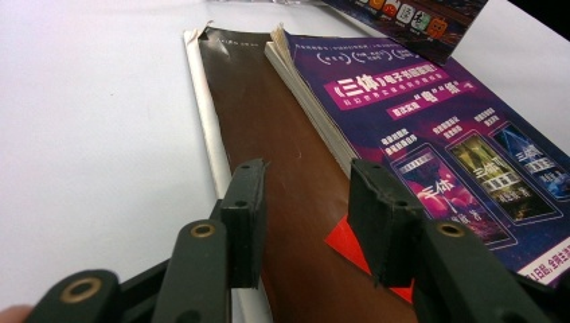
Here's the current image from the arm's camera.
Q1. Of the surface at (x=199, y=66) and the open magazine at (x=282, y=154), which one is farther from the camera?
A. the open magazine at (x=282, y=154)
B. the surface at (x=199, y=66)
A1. B.

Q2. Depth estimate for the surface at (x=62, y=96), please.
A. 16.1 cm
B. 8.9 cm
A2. A.

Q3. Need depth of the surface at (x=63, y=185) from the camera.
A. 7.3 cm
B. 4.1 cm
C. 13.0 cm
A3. C.

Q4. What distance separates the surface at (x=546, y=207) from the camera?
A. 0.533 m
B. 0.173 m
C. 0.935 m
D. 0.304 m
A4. B.

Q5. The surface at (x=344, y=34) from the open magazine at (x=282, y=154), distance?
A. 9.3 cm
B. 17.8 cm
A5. B.

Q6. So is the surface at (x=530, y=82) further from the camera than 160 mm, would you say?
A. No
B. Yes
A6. B.

